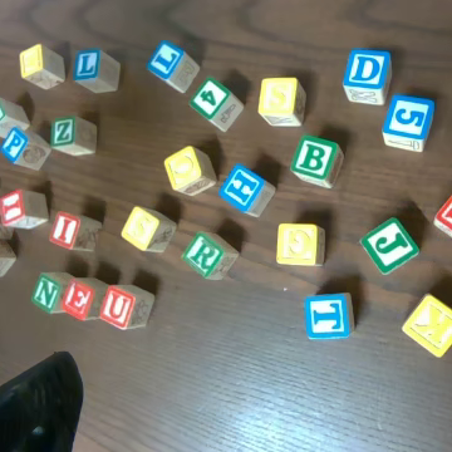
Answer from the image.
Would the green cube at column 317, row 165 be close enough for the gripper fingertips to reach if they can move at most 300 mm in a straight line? Yes.
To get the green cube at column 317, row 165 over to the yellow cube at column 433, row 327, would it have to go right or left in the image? Right.
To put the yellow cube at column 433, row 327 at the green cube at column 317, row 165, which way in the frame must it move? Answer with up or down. Up.
